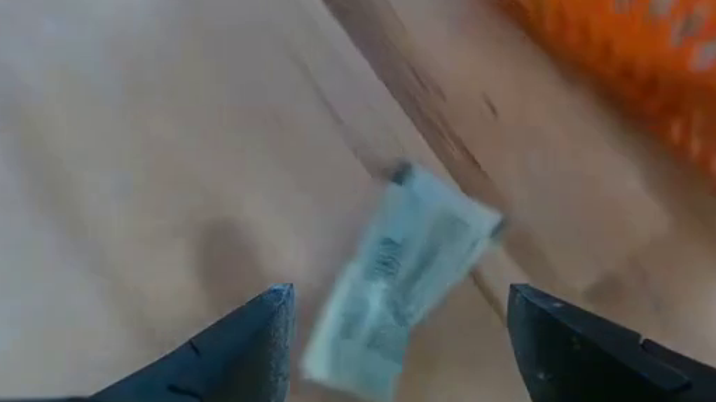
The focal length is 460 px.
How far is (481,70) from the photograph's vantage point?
0.464ft

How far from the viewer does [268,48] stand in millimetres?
145

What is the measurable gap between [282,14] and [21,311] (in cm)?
11.9

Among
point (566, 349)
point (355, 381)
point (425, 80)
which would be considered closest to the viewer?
point (566, 349)

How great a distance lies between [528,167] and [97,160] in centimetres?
13.0

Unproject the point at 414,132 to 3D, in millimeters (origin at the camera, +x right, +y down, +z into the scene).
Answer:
(17, -21, 138)

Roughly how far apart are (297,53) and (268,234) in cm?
5.8

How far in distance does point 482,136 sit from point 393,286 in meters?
0.053

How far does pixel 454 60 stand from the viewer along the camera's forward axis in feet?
0.468

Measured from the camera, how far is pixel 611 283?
4.97 inches

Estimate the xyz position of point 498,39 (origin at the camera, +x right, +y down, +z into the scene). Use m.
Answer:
(0.044, -0.050, 0.143)

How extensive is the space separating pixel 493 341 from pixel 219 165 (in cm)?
9.5

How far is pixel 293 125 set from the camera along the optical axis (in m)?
0.139

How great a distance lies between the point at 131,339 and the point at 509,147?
12.3 centimetres

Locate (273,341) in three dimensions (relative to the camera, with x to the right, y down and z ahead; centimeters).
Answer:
(-1.6, 2.7, 8.5)

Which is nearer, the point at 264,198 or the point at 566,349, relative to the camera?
the point at 566,349

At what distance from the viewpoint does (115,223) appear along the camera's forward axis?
13.4cm

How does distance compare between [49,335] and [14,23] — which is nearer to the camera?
[49,335]

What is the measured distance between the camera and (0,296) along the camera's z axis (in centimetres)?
13.0

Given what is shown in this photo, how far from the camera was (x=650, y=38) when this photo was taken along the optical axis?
0.124 m

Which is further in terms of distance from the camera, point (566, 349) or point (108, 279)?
point (108, 279)

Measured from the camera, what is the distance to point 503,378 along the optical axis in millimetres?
121

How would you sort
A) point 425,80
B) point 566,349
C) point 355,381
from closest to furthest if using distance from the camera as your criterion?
point 566,349 → point 355,381 → point 425,80
